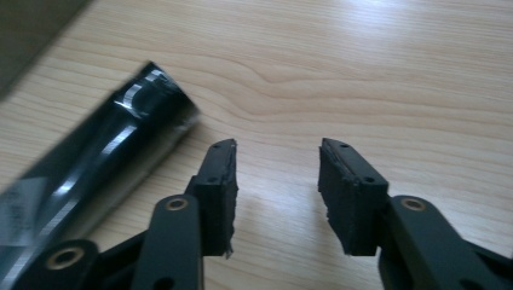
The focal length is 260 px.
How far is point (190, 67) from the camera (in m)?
0.17
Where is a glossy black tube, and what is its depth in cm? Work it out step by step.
Position in the image: (75, 184)
Endpoints: (53, 147), (109, 209)
Apparent span = sqrt((109 - 53)**2 + (209 - 147)**2) = 84 px
Physical span ~ 3.7 cm
Distance from the camera = focal length * physical span / apparent span = 260 * 3.7 / 84 = 11.5 cm
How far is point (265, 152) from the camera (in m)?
0.14
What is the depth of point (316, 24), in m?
0.18
